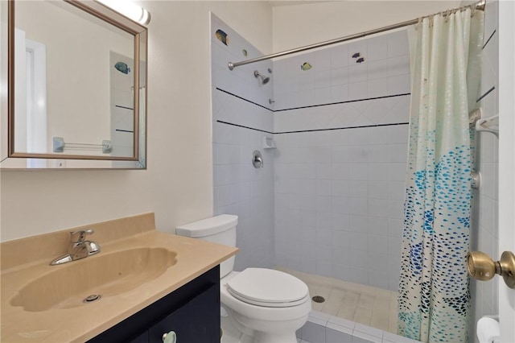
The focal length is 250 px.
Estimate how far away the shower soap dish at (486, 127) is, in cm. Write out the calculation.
Edge pixels: (475, 126), (498, 126)
Real span ≈ 9.3 cm
Apparent span = 498 - 475 = 23 px
Depth = focal length * real span / apparent span = 250 * 9.3 / 23 = 101.1 cm
